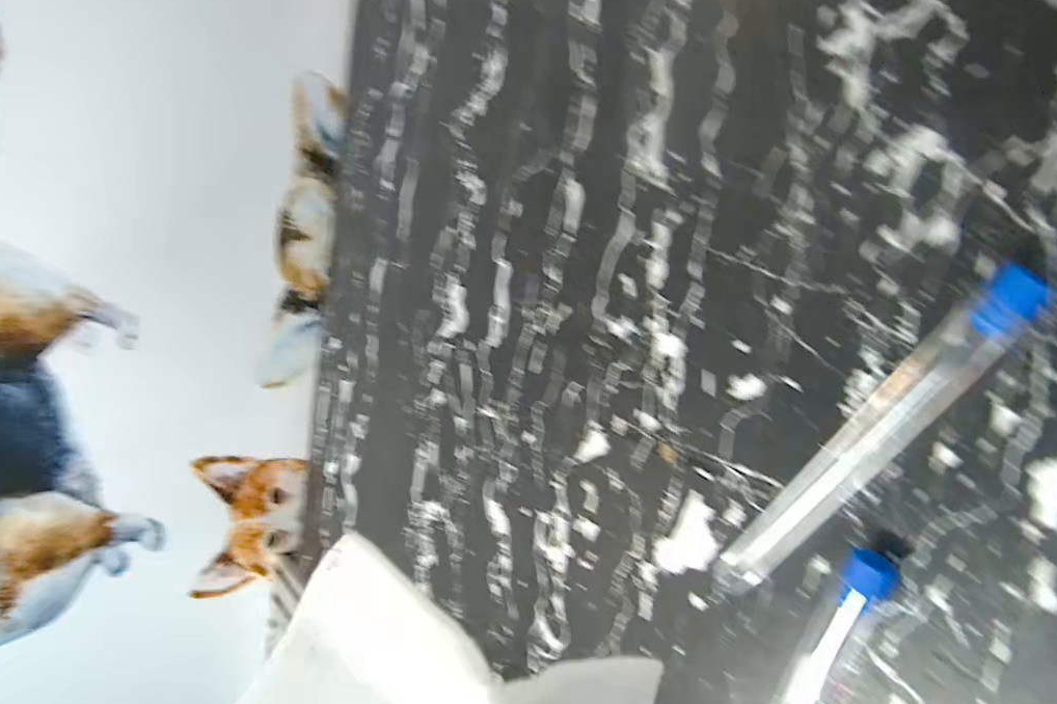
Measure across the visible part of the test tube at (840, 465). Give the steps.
Actual size: about 16.5 cm
Opposite edges: (719, 584), (1035, 276)
Size in the image = sqrt((1035 - 719)^2 + (584 - 276)^2) = 441 px
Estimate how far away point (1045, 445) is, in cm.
22.0
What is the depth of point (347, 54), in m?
0.69
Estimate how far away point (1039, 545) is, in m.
0.22
